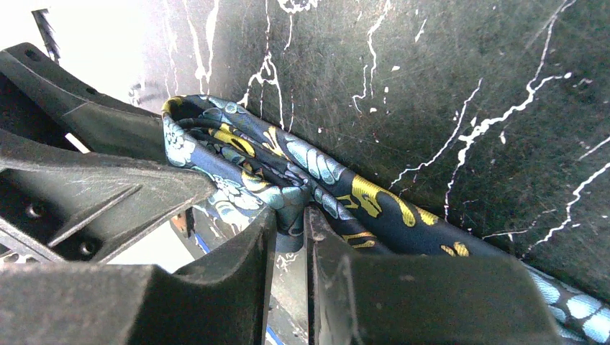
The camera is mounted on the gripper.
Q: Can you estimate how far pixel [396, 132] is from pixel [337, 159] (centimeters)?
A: 3.2
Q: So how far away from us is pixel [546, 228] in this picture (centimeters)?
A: 8.4
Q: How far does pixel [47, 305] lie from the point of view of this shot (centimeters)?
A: 3.0
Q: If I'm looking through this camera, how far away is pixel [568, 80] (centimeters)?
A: 6.9
